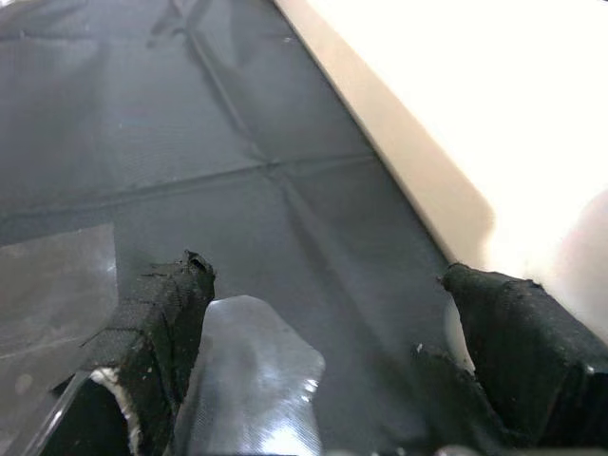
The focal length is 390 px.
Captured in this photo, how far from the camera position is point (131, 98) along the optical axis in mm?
273

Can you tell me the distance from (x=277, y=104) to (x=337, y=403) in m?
0.218

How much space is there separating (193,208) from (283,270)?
2.45 inches

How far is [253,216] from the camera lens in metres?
0.204

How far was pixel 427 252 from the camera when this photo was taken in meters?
0.193

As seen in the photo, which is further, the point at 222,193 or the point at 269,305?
the point at 222,193

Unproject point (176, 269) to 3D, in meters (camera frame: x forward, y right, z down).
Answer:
(0.088, -0.030, 0.009)

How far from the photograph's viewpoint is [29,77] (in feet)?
0.906

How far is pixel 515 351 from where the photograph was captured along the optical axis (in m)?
0.075

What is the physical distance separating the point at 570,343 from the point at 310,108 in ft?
0.821

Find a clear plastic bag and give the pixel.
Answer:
(248,381)

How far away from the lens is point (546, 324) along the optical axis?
6.8 cm

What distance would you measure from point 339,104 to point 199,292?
9.20 inches

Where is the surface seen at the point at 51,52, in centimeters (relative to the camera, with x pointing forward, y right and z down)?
(30.5, -20.3, -13.9)

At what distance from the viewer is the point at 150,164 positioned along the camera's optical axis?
8.82 inches

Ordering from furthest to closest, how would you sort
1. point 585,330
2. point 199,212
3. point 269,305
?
point 199,212 > point 269,305 > point 585,330

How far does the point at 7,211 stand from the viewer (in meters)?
0.188

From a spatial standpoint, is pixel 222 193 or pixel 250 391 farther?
pixel 222 193
